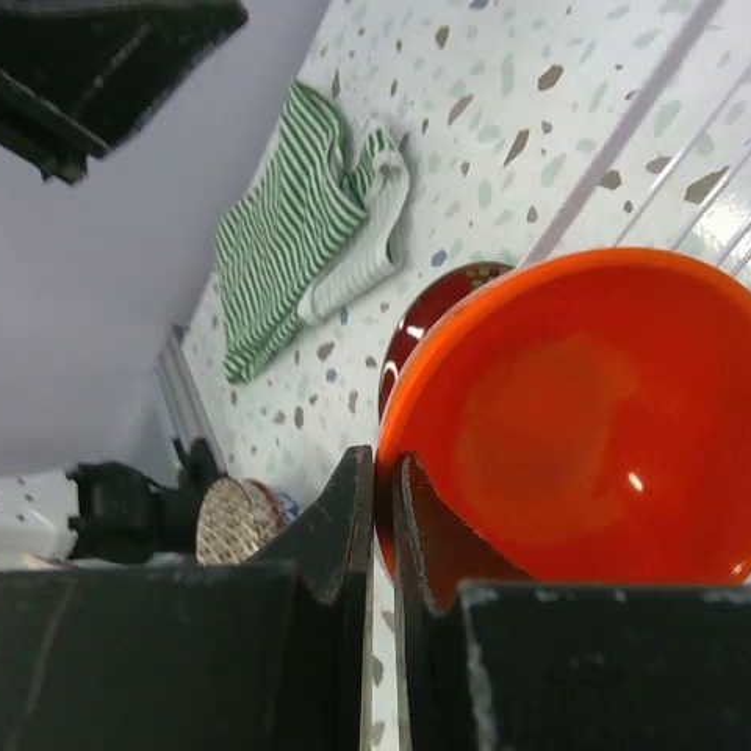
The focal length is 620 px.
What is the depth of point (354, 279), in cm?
48.7
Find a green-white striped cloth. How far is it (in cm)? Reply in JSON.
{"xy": [304, 210], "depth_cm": 56.5}
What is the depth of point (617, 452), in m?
0.185
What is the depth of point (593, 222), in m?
0.348
